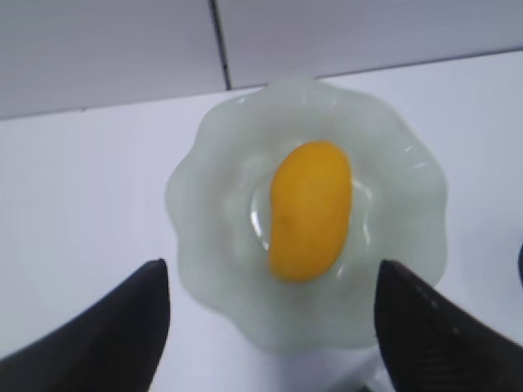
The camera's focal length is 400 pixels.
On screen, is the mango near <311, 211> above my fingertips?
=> Yes.
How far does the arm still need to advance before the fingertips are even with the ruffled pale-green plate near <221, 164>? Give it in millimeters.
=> About 212 mm along the axis.
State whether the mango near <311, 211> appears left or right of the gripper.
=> Pretty sure it's right.
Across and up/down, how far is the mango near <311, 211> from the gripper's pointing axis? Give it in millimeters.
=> To center the mango near <311, 211> on the tool axis, the gripper moves 34 mm to the right and 55 mm down.
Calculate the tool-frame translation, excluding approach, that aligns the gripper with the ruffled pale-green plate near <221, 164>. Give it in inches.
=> You'd move 1.5 in to the left and 1.2 in down.
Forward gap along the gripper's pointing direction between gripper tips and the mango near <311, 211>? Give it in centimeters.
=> Around 17.7 cm to go.
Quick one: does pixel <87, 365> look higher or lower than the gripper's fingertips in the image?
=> Pixel <87, 365> is lower in the image.
